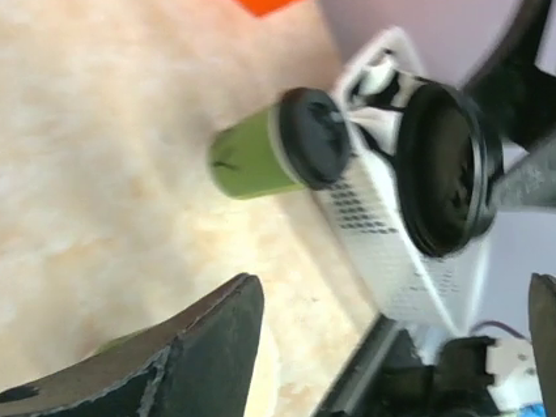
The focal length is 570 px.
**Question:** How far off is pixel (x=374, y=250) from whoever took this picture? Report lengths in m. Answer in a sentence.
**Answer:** Along the camera's viewing axis, pixel (x=374, y=250) is 0.665 metres out.

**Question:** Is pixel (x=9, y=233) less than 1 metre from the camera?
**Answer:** yep

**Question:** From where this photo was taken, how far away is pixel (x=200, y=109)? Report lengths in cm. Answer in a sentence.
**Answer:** In this image, the depth of pixel (x=200, y=109) is roughly 55.5 centimetres.

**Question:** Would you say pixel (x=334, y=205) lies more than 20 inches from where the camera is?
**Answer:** yep

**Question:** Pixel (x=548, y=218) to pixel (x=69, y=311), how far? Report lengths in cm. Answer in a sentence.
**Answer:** Pixel (x=548, y=218) and pixel (x=69, y=311) sit about 68.4 centimetres from each other.

